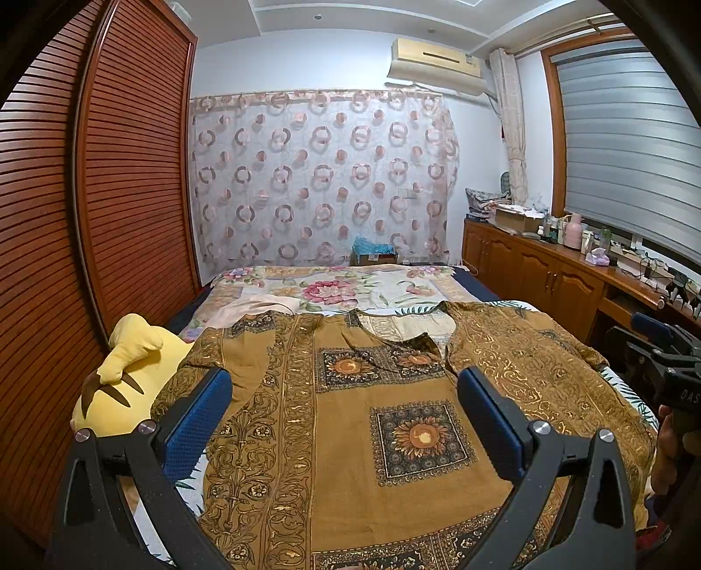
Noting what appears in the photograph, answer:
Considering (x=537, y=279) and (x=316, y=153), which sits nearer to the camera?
(x=537, y=279)

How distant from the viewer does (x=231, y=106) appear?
5.292 feet

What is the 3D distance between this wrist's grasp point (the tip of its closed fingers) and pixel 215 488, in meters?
0.18

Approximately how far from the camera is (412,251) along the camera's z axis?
2.19 meters

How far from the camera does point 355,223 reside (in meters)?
2.09

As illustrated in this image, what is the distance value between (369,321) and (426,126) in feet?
6.76

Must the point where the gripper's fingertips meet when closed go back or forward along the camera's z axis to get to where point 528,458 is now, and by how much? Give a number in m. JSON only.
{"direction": "back", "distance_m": 0.077}

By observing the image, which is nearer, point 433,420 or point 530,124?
point 433,420

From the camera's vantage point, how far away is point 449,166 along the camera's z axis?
1.96 m

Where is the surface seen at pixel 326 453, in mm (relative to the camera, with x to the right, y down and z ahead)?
(-16, 148, 226)

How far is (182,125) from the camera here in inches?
35.71

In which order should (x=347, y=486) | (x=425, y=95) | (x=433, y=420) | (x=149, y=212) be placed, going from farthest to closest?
(x=425, y=95), (x=149, y=212), (x=433, y=420), (x=347, y=486)

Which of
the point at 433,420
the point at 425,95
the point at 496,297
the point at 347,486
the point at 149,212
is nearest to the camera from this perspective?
the point at 347,486

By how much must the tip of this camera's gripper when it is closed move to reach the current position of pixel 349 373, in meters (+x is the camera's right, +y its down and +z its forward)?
(0.009, 0.064, 0.209)

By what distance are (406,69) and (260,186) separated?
1496mm

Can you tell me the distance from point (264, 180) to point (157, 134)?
119.2cm

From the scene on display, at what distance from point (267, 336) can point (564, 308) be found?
1555 millimetres

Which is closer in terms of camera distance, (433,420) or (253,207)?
(433,420)

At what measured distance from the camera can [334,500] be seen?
0.18 meters

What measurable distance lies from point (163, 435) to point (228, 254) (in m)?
2.23

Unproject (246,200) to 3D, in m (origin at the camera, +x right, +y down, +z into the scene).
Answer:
(-0.750, -0.748, 1.935)

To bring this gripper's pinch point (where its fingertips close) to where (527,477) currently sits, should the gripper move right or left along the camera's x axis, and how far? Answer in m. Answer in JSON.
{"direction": "right", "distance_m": 0.046}

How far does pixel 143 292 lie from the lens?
0.77 meters

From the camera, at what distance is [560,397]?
0.840 ft

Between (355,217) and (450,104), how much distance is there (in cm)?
133.2

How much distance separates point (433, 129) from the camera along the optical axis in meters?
1.83

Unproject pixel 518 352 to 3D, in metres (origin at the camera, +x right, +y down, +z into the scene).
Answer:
(0.274, 0.088, 0.354)
